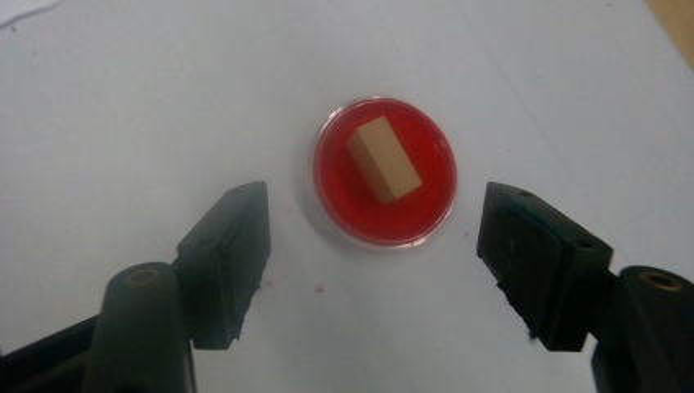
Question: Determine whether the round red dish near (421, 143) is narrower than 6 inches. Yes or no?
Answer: yes

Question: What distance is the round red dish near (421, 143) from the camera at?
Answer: The z-distance from the camera to the round red dish near (421, 143) is 18.9 centimeters.

